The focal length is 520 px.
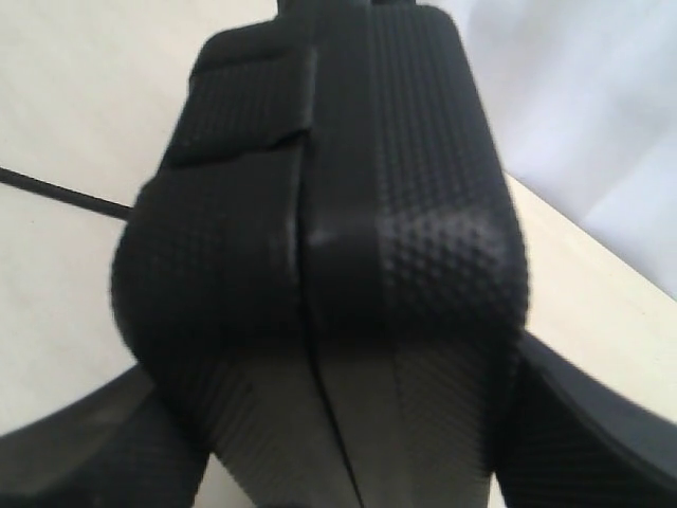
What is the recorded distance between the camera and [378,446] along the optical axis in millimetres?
87

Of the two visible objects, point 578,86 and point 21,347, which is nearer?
point 21,347

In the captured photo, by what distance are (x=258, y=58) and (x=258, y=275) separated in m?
0.045

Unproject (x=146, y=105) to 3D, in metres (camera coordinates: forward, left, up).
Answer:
(0.390, 0.142, 0.096)

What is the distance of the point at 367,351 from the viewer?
65 mm

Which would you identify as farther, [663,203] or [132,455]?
[663,203]

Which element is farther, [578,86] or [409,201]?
[578,86]

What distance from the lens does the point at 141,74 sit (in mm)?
413

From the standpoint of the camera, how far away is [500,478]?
106 millimetres

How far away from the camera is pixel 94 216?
1.003ft

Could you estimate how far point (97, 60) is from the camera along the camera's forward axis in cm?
40.7

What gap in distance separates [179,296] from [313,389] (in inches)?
0.91

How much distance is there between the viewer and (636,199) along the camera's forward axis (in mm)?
449

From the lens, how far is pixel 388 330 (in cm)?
6.3

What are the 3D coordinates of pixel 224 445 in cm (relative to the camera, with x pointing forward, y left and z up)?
(8.8, 1.9, -3.5)

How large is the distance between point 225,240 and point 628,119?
0.447 metres

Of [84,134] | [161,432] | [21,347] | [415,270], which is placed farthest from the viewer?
[84,134]

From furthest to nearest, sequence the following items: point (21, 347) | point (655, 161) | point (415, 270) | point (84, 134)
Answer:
point (655, 161) > point (84, 134) > point (21, 347) > point (415, 270)

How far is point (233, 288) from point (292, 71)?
0.130 ft

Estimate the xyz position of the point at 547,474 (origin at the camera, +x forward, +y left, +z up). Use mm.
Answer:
(84, -33, -38)

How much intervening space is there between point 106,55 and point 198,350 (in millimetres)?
417

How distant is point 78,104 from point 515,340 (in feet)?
1.232

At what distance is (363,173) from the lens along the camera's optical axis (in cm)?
6.6
